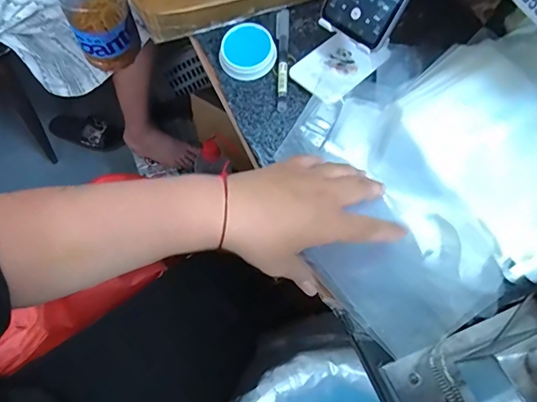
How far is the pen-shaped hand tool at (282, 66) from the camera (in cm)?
48.6
